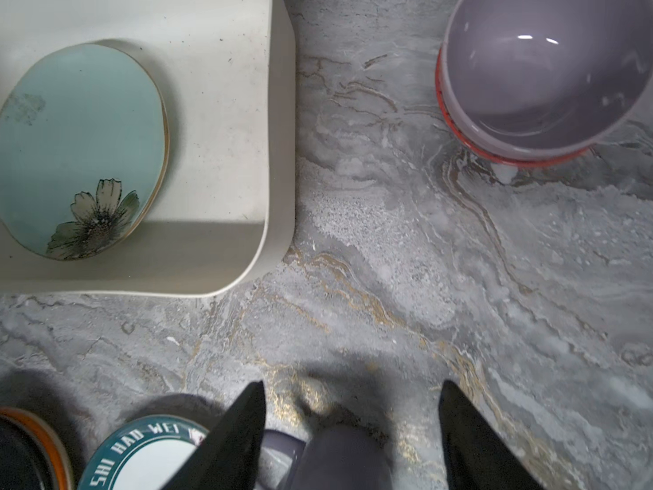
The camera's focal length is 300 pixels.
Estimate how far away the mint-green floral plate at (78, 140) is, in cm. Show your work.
Physical size ≈ 21.0 cm
Opposite edges: (55, 259), (104, 46)
Size in the image = √((104 − 55)² + (259 − 46)²) = 219 px
Depth = focal length × physical size ÷ size in the image = 300 × 21.0 ÷ 219 = 28.8 cm
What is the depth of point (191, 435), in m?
0.265
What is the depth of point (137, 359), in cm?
28.8
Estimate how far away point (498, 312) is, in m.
0.239
